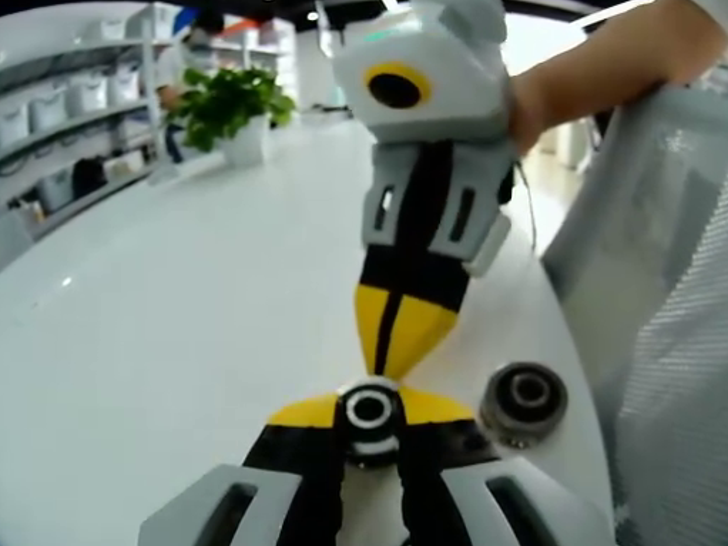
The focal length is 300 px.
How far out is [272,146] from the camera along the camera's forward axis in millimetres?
1050

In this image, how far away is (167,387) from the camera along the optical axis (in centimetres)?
15.2

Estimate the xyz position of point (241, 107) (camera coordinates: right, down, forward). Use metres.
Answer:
(-0.298, -0.397, 0.613)

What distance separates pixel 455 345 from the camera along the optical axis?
0.173 m

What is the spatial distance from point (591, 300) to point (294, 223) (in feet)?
1.051

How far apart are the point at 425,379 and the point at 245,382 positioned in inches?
3.98

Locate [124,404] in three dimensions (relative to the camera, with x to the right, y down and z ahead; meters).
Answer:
(-0.153, 0.087, 0.136)

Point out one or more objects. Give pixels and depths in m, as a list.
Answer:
- table [154, 334]: 0.195 m

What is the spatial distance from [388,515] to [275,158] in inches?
32.89

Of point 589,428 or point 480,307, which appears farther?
point 480,307

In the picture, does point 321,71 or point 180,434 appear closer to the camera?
point 180,434

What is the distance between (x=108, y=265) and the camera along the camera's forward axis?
1.007 ft

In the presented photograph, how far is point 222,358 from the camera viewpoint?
17.5 centimetres

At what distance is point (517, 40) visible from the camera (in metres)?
3.235

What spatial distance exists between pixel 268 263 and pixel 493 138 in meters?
0.220

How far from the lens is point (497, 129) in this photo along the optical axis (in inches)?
4.65

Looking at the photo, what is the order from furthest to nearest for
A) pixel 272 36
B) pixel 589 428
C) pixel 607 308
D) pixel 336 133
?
pixel 272 36, pixel 336 133, pixel 607 308, pixel 589 428

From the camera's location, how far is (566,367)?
0.143 meters
